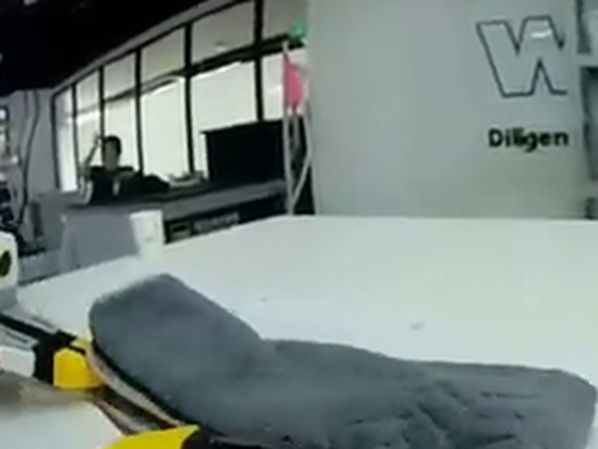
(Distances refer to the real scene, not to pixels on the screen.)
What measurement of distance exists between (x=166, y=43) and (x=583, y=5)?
4330 mm

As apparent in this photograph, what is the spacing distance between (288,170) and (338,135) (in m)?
0.39

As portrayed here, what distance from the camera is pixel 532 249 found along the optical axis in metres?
0.68

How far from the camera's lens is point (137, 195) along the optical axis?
286.9 centimetres

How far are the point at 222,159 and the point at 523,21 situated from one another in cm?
290.1

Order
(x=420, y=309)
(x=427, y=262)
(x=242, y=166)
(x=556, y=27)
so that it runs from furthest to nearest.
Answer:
(x=242, y=166)
(x=556, y=27)
(x=427, y=262)
(x=420, y=309)

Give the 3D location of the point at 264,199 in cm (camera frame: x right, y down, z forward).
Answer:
(-23.2, -16.0, 313.5)

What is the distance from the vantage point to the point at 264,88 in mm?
4144

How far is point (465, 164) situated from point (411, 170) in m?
0.33

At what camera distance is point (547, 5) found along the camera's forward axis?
2.16 m

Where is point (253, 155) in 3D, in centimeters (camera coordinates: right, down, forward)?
(-41.2, -59.3, 409.8)

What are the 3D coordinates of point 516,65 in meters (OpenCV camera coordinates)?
(1.174, -0.907, 2.333)

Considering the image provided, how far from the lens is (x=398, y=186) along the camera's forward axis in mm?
2834

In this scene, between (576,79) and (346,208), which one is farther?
(346,208)

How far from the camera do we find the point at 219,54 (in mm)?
4445

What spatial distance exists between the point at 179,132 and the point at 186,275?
451.3 cm

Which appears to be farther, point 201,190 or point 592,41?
point 201,190

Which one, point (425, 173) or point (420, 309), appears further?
point (425, 173)

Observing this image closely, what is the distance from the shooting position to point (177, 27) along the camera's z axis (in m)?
4.79

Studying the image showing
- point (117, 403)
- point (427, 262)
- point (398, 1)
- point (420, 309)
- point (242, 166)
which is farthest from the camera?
point (242, 166)

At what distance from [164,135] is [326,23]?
2.88 m

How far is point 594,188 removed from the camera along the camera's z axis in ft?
5.63

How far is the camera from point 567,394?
0.657ft
